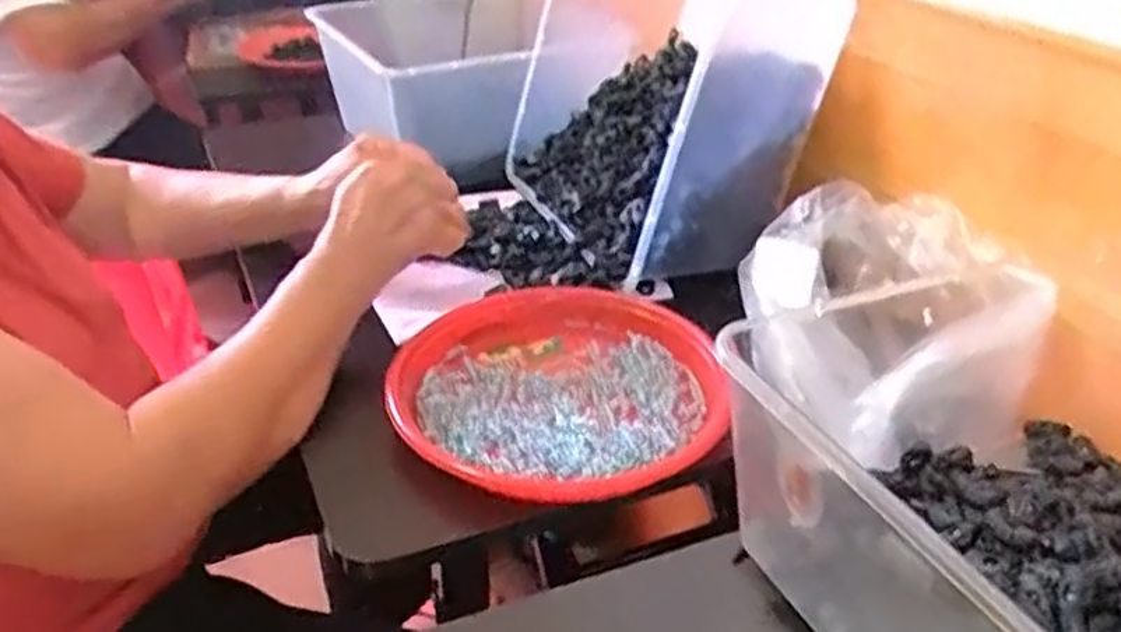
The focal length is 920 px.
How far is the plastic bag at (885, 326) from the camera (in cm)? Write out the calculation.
Opposite edges: (740, 293), (1057, 293)
Physical size ≈ 23.0 cm
Size in the image = 1057 − 740 = 317 px
Distance = focal length × physical size / size in the image = 920 × 23.0 / 317 = 66.8 cm
